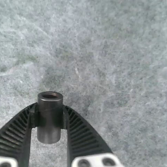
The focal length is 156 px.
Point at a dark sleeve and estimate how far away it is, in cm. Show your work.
Pixel: (49, 102)
Endpoints: (49, 91), (49, 143)
Size in the image = 143 - 91 = 52 px
Physical size ~ 3.9 cm
Depth = focal length * physical size / size in the image = 156 * 3.9 / 52 = 11.7 cm
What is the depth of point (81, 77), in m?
0.13
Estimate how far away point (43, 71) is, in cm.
12.9
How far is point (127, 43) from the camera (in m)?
0.12
